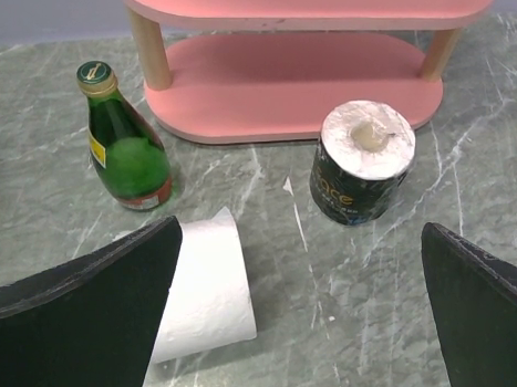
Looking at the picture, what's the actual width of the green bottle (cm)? approx. 5.7 cm
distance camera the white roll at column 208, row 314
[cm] approx. 33.9 cm
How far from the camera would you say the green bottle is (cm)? approx. 40.1 cm
